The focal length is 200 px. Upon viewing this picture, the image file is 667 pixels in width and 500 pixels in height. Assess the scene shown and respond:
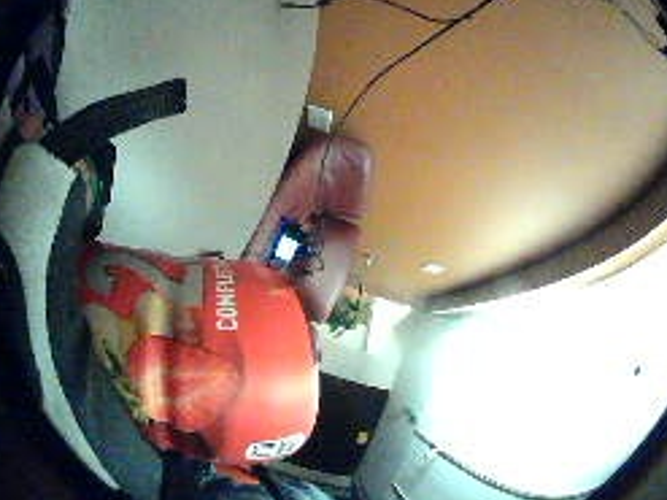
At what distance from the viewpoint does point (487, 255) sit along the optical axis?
1.126m

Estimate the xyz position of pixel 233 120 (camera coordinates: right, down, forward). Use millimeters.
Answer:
(-188, -225, 300)

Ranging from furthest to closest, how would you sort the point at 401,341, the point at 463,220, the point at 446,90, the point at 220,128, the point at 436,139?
the point at 401,341, the point at 463,220, the point at 436,139, the point at 446,90, the point at 220,128

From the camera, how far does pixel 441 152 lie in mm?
649

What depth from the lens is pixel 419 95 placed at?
490 mm

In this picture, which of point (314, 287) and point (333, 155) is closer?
point (333, 155)

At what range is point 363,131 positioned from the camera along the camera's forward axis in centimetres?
71.2

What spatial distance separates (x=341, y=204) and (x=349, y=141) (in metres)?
0.393

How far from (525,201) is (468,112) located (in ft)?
1.688

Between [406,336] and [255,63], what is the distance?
3847 mm

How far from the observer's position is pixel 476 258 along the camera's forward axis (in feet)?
3.947

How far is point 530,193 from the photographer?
59.2 cm

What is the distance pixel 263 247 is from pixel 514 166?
954 mm

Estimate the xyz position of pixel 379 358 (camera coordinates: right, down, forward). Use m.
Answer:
(0.736, 1.869, 3.266)

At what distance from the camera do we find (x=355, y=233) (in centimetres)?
124.6

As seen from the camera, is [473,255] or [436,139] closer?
[436,139]

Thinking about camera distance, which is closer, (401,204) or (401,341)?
(401,204)

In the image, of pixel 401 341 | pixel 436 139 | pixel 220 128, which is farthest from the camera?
pixel 401 341

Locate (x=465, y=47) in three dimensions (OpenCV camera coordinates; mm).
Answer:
(346, -522, 290)

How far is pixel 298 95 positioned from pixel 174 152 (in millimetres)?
386

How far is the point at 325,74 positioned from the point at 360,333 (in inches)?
140.03

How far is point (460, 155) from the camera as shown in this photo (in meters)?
0.621

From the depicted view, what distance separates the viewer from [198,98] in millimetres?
207
